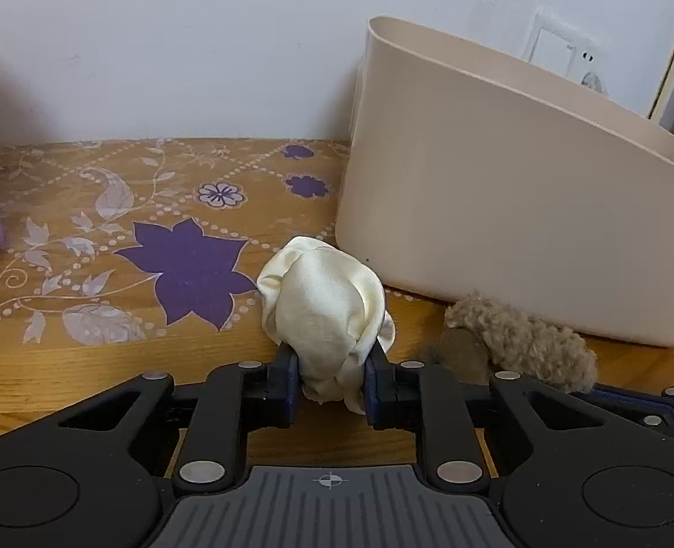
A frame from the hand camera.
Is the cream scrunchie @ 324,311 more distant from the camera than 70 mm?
Yes

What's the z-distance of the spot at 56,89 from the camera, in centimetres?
24.8 cm

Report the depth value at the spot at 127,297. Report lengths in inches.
7.1 in

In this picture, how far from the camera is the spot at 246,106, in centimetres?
32.7 cm

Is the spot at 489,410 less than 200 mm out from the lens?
Yes

